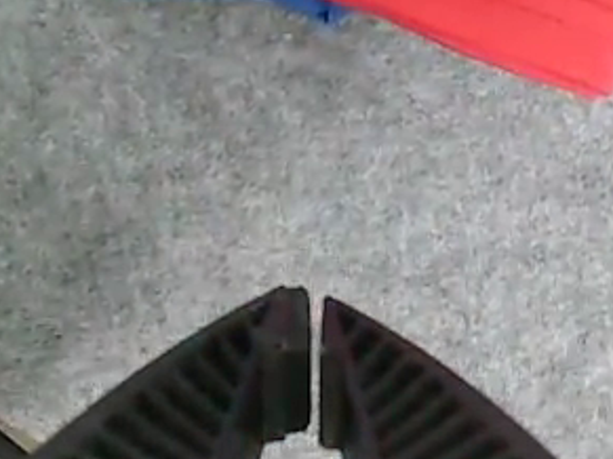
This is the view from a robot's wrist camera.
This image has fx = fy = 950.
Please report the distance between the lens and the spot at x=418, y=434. 103 mm
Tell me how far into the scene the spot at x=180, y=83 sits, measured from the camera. 247 mm
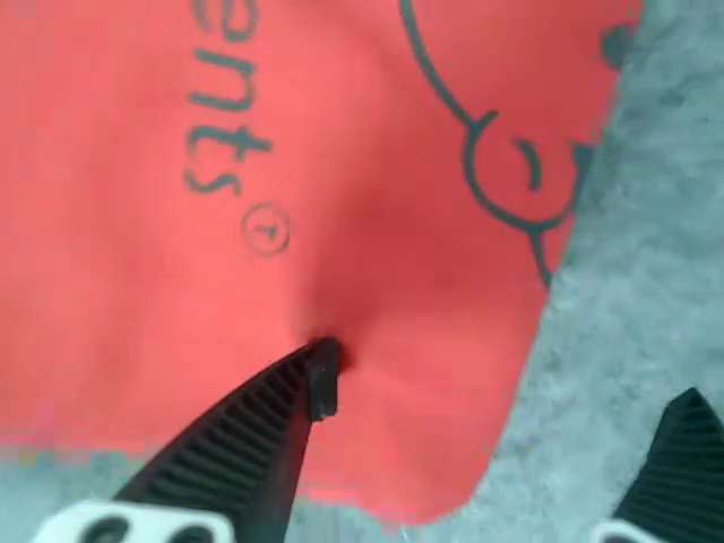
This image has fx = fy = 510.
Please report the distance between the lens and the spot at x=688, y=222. 136 mm
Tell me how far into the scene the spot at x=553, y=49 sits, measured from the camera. 118 mm
